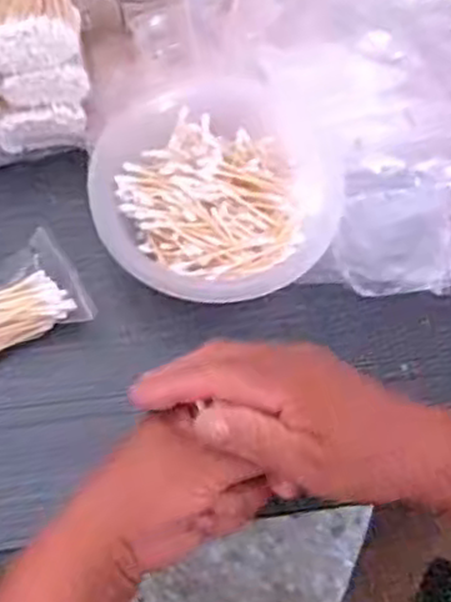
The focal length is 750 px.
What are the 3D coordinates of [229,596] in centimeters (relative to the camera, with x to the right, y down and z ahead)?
(0.5, 37.4, 92.1)

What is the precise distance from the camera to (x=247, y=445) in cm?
34.4

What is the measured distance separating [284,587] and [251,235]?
22.42 inches

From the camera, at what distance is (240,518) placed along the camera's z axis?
38.1cm

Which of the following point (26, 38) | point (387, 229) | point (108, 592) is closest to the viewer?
point (108, 592)

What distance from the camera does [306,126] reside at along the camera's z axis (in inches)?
21.94

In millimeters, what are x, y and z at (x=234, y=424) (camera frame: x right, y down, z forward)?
(4, 57, 345)

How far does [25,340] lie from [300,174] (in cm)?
22.5

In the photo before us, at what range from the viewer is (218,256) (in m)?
0.526

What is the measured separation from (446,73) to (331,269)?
188 millimetres

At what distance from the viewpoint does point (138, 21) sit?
1.944 ft

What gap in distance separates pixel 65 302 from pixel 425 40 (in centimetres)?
34.1

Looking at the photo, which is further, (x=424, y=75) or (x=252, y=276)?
(x=424, y=75)

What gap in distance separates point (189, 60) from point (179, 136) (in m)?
0.054

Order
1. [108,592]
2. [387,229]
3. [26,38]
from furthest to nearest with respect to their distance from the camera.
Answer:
[387,229], [26,38], [108,592]

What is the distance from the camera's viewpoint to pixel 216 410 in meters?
0.345

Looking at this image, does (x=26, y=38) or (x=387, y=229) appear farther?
(x=387, y=229)

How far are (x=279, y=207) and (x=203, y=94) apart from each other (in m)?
0.100

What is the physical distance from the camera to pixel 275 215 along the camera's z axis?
1.768ft

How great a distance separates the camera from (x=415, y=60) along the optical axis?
0.593 m

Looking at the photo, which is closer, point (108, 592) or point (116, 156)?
point (108, 592)

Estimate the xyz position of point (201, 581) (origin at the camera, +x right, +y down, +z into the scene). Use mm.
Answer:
(-30, 356, 927)

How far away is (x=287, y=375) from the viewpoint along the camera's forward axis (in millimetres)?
364
